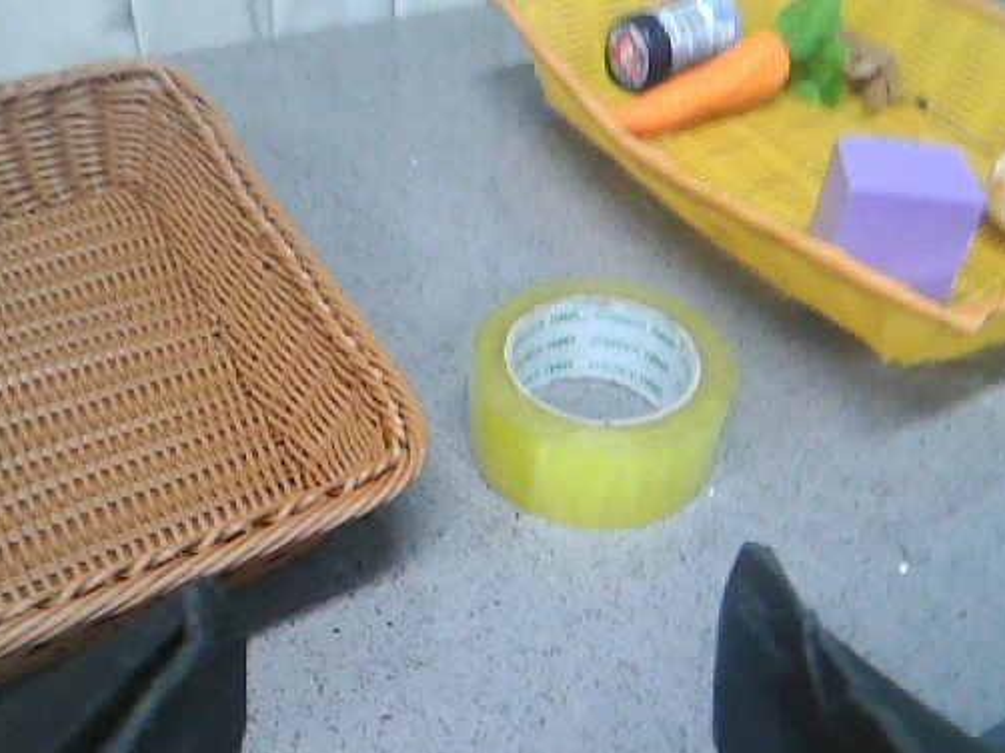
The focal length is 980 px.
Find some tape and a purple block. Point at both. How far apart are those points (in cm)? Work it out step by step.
Tape: at (589, 471), depth ≈ 38.1 cm
Purple block: at (899, 201), depth ≈ 44.8 cm
Difference in the image plane ≈ 18.9 cm
Depth difference = 44.8 − 38.1 = 6.7 cm
Total distance = √(difference in the image plane² + depth difference²) = √(18.9² + 6.7²) = 20.1 cm
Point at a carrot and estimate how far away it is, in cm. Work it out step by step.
Pixel: (749, 71)
Edges: (694, 66), (720, 114)
Apparent size = √((720 − 694)² + (114 − 66)²) = 55 px
True size ≈ 3.3 cm
Distance from the camera = focal length × true size ÷ apparent size = 980 × 3.3 ÷ 55 = 58.8 cm
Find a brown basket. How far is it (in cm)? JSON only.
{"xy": [127, 391], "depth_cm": 42.9}
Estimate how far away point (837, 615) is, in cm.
37.9
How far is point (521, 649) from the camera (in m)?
0.364
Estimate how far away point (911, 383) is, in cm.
47.4
